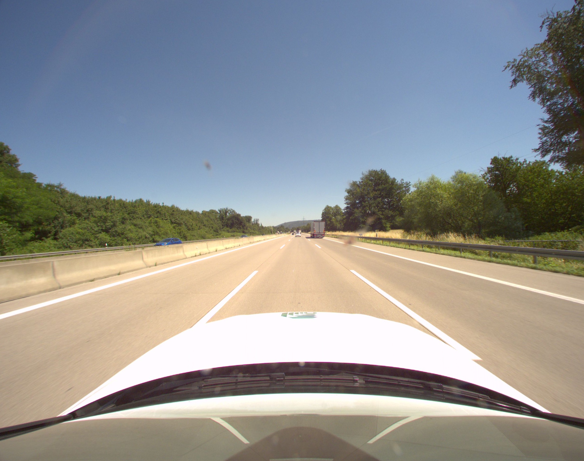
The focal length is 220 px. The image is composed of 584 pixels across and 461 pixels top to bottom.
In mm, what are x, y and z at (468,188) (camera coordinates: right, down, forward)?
(17442, -4068, 22059)

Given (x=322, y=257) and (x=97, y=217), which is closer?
(x=322, y=257)

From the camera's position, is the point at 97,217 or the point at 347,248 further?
the point at 97,217

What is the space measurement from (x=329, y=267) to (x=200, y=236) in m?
64.4

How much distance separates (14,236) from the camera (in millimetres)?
25280

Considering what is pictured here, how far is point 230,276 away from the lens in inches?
297

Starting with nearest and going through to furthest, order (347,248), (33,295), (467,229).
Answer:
(33,295) < (347,248) < (467,229)

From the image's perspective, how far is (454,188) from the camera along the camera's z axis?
23.4m

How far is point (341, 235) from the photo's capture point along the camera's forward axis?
1898 inches

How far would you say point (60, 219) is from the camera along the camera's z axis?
33.4 meters

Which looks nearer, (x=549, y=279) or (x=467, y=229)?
(x=549, y=279)

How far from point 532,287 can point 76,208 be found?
177 feet

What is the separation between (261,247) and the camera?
2222 centimetres

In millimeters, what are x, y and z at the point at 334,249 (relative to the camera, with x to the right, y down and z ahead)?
(3186, 1675, 18066)

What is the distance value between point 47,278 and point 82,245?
33.4 m

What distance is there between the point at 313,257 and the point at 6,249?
3603 centimetres

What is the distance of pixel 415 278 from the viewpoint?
6.90 metres

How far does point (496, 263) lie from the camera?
31.4 ft

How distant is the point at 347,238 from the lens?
1602 inches

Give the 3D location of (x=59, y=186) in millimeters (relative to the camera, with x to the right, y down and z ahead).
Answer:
(-53653, -9506, 49560)

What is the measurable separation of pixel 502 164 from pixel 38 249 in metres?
68.2

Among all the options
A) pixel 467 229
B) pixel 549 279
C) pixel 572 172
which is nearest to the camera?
pixel 549 279

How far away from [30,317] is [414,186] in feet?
110
